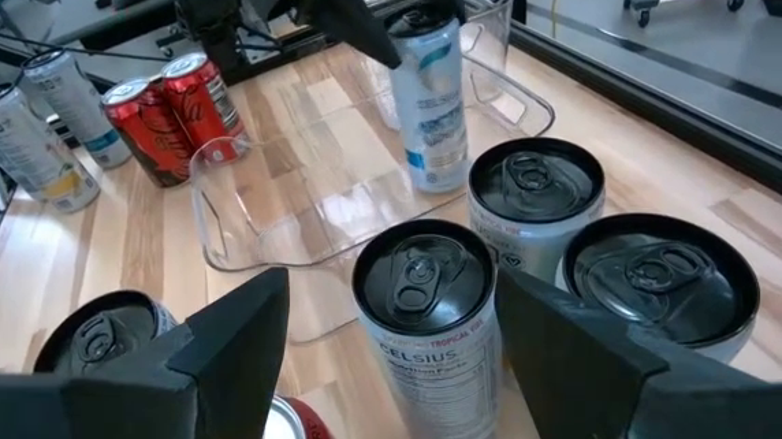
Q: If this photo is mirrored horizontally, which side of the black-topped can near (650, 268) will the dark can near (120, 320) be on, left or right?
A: right
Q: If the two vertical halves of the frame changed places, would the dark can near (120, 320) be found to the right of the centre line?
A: yes
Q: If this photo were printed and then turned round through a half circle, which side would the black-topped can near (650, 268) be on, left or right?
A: left
